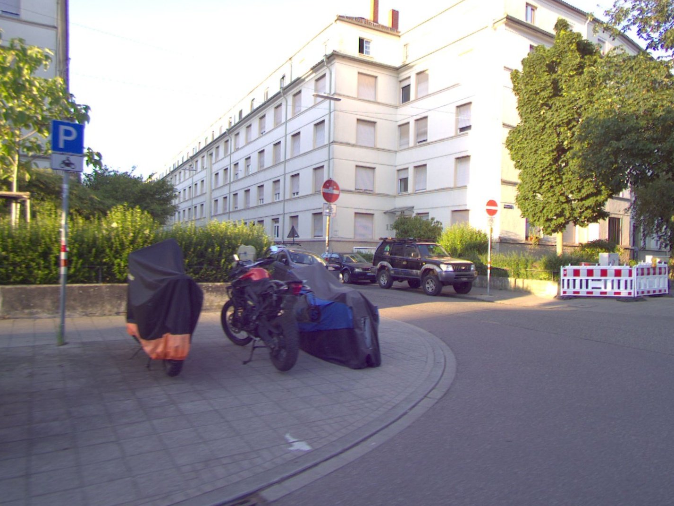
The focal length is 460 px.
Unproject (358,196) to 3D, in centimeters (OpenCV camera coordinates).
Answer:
(142, -367, 3143)

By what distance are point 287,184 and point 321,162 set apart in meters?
5.53

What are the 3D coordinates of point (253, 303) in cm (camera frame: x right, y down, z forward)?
(-106, 62, 587)

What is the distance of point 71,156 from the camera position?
20.5ft

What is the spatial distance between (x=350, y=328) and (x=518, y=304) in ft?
31.0

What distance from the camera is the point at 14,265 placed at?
312 inches

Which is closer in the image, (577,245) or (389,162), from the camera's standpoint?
(577,245)

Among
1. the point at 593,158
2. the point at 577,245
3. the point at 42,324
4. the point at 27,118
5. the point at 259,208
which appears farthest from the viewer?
the point at 259,208

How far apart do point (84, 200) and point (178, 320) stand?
11260 mm

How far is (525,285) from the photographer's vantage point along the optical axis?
17745mm

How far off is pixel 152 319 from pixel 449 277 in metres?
13.3

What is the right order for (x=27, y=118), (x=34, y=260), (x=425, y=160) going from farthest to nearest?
(x=425, y=160)
(x=27, y=118)
(x=34, y=260)

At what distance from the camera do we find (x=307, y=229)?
32.9 meters

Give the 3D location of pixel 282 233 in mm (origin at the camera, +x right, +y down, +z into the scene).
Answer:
(-4401, -1525, 36761)

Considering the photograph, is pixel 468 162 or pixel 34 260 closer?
pixel 34 260

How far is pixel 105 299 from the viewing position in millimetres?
8626

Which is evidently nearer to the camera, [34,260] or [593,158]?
[34,260]

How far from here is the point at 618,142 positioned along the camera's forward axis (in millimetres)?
14733

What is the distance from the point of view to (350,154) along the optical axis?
3102 centimetres

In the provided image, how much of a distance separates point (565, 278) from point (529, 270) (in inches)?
61.4

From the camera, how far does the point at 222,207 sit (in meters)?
51.4

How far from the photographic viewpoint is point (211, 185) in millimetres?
54616

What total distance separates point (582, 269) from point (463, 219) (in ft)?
39.1
